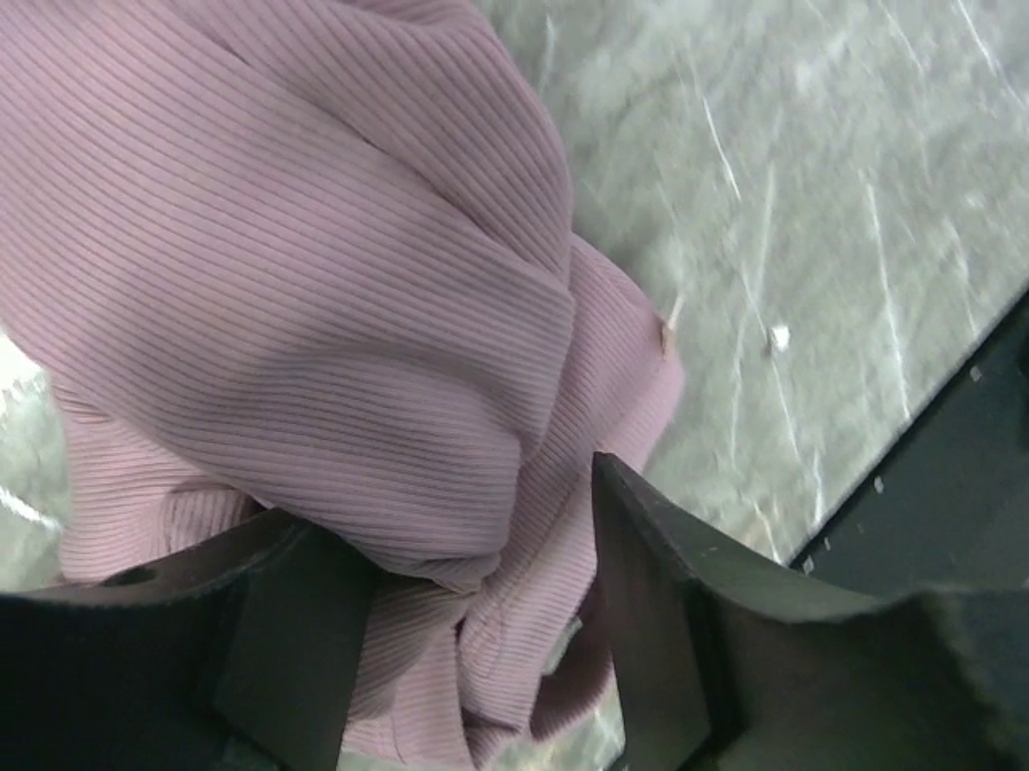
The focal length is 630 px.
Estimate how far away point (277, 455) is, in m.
0.11
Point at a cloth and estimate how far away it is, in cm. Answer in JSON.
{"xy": [301, 288], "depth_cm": 10.1}
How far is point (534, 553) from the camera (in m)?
0.15
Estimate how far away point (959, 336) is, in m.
0.24
